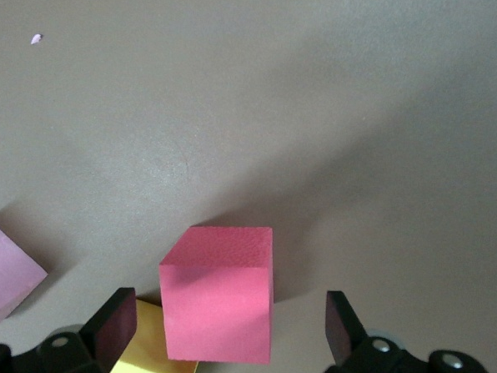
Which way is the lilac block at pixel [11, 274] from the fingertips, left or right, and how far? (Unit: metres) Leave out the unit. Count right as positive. -0.157
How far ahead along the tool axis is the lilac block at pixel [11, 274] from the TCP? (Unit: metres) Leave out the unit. 0.058
